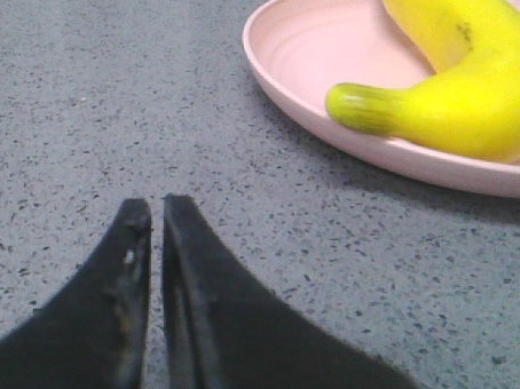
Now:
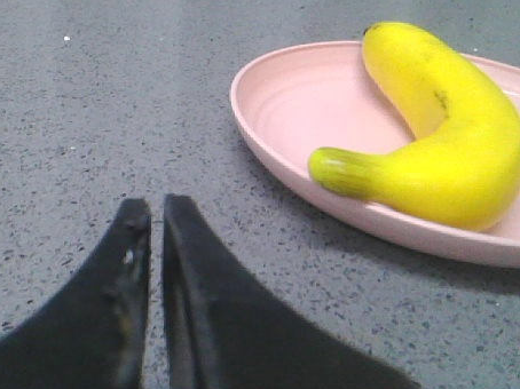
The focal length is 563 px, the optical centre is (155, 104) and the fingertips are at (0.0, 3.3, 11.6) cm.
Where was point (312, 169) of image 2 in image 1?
[329, 107]
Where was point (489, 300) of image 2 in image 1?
[517, 233]
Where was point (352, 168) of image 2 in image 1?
[371, 103]
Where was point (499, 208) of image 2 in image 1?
out of view
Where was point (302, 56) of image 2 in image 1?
out of view
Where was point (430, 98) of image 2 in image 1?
[452, 32]
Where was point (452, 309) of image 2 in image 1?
[478, 243]
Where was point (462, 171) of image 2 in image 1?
[488, 102]
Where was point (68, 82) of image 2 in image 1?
[76, 35]
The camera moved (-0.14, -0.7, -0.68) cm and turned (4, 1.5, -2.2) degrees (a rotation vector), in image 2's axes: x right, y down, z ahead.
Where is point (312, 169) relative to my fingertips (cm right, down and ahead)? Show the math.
Same point in image 1: (329, 107)
Lens distortion: small
With the camera's turn undone = (329, 107) rotated by (-4, -1.5, 2.2) degrees = (313, 153)
Disparity in y = 153 - 169 = -16 px
Pixels from centre = 153 - 104 = 49 px
Depth = (focal length × move down - pixels from centre × move ahead) / disparity = (563 × (-0.7) - 49 × (-0.68)) / (-16) = (-394.1 - (-33.32)) / (-16) = -360.78 / (-16) = 22.5 cm
Right of the camera = (x - centre x) × depth / focal length = (312 - 155) × 22.5 / 563 = 6.3 cm
Down from the camera = (y - centre y) × depth / focal length = (169 - 104) × 22.5 / 563 = 2.6 cm
Offset = (right, down, depth) - fingertips = (6.3, 2.6, 22.5) - (0.0, 3.3, 11.6) = (6.3, -0.7, 10.9) cm
Would the fingertips close on that exact spot? no
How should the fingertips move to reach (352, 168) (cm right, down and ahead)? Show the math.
Same point in image 1: (371, 103)
Lens distortion: small
With the camera's turn undone = (371, 103) rotated by (-4, -1.5, 2.2) degrees = (354, 150)
Disparity in y = 150 - 168 = -18 px
Pixels from centre = 150 - 104 = 46 px
Depth = (focal length × move down - pixels from centre × move ahead) / disparity = (563 × (-0.7) - 46 × (-0.68)) / (-18) = (-394.1 - (-31.28)) / (-18) = -362.82 / (-18) = 20.2 cm
Right of the camera = (x - centre x) × depth / focal length = (352 - 155) × 20.2 / 563 = 7.1 cm
Down from the camera = (y - centre y) × depth / focal length = (168 - 104) × 20.2 / 563 = 2.3 cm
Offset = (right, down, depth) - fingertips = (7.1, 2.3, 20.2) - (0.0, 3.3, 11.6) = (7.1, -1.0, 8.6) cm
Would the fingertips close on that exact spot? no
